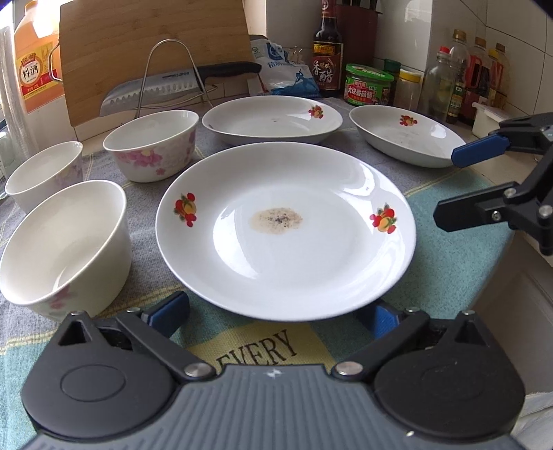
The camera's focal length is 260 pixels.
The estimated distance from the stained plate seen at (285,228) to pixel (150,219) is 12 cm.
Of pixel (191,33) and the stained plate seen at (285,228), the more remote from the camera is pixel (191,33).
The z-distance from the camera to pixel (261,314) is 11 cm.
